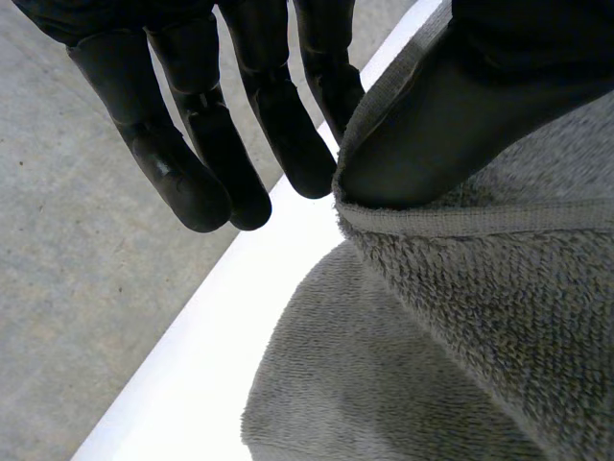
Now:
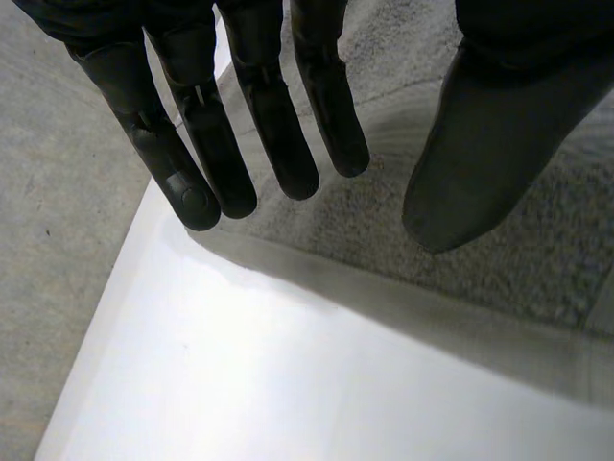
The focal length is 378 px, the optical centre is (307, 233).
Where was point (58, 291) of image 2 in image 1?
[111, 344]
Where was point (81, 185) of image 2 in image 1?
[160, 254]
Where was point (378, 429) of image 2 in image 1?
out of view
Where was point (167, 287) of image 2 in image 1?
[210, 388]
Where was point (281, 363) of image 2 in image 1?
out of view
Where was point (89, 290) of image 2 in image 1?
[137, 349]
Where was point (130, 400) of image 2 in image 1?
out of view
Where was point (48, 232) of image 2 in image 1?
[120, 290]
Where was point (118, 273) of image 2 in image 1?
[167, 342]
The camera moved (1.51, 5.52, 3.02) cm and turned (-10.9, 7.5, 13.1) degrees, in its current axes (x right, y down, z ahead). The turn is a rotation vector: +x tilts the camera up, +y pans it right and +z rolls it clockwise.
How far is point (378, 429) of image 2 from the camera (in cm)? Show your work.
Match in image 1: out of view, so can't triangulate
Depth by eye ≈ 12.9 cm
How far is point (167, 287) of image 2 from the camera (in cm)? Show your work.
Match in image 1: (210, 388)
Lens distortion: small
Corrected for the turn = (210, 388) rotated by (10.9, -7.5, -13.1) degrees = (193, 336)
Disparity in y = 336 - 287 = 49 px
Pixels from centre = 336 - 233 = 103 px
Depth = (focal length * move down - pixels from centre * move ahead) / disparity = (378 * 5.52 - 103 * 3.02) / 49 = (2086.56 - 311.06) / 49 = 1775.5 / 49 = 36.2 cm
